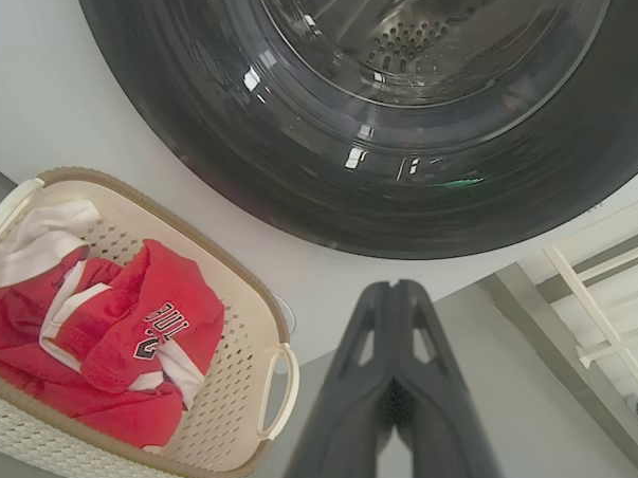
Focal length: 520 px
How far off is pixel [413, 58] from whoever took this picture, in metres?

approx. 0.466 m

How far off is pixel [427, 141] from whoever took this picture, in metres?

approx. 0.492 m

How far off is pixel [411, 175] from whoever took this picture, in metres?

approx. 0.475 m

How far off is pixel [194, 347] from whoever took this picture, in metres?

approx. 0.517 m

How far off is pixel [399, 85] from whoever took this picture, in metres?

approx. 0.480 m

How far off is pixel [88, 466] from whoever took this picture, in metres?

approx. 0.449 m

